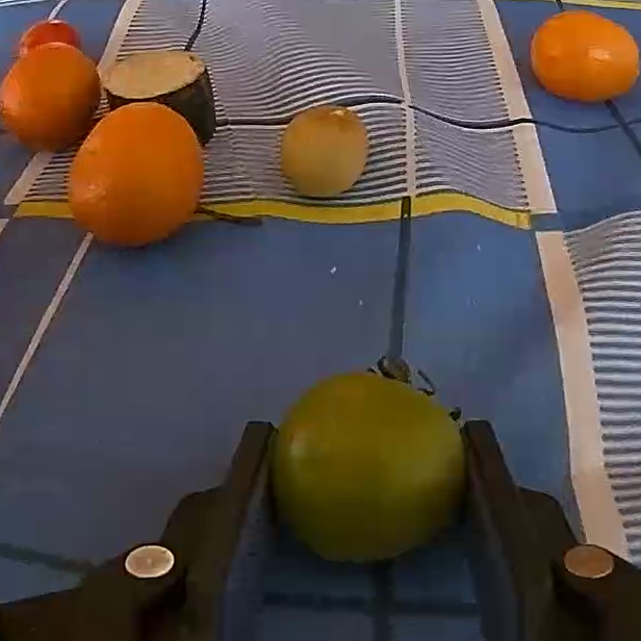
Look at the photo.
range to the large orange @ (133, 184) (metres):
0.155
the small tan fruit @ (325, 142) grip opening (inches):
0.9
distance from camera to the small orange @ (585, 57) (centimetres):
20.2
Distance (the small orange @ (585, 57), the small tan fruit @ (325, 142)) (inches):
3.9
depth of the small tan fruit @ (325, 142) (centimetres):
17.4
